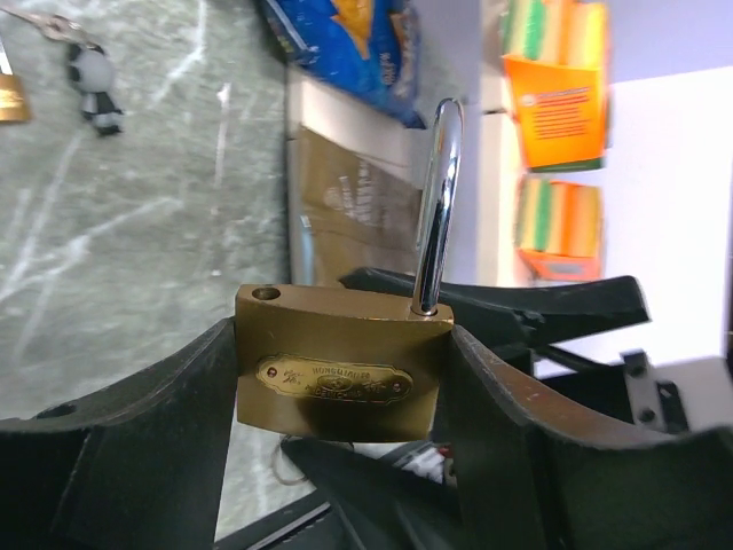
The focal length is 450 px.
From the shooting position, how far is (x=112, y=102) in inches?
12.18

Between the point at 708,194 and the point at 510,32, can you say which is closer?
the point at 510,32

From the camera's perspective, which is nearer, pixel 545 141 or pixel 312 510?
pixel 545 141

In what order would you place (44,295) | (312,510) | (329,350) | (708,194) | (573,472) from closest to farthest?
(573,472) → (329,350) → (44,295) → (312,510) → (708,194)

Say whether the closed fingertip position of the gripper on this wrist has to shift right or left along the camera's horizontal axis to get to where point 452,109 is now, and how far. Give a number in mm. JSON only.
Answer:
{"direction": "right", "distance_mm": 31}

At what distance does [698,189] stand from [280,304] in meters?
0.85

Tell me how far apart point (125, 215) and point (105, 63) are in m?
0.10

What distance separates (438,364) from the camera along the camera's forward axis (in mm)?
136

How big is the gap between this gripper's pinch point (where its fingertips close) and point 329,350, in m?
0.02

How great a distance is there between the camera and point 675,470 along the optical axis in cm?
4.1

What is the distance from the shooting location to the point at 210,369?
108mm

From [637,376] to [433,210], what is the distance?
125 millimetres

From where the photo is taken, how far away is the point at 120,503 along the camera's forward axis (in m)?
0.07

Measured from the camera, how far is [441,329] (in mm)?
133

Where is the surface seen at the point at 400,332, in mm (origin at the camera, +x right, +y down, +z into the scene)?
(10, 16, 131)

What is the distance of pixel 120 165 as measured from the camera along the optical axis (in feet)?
1.08

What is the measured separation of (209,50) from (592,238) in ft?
1.27

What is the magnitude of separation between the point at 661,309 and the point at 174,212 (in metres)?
0.77

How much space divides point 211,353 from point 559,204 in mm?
395

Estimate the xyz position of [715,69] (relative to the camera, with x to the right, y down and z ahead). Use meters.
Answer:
(0.579, -0.345, 0.734)

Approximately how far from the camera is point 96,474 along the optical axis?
2.48 inches

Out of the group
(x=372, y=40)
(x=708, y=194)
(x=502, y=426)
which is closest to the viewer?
(x=502, y=426)

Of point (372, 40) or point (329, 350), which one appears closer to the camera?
point (329, 350)

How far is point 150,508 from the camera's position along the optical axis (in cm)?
7.9

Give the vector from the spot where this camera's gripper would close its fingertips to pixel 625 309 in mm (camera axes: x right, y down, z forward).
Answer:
(110, -5, 29)

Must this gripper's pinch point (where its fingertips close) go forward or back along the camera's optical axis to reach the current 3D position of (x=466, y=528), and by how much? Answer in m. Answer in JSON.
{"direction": "back", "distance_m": 0.040}

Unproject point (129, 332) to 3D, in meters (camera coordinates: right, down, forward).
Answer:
(-0.180, 0.042, 0.341)
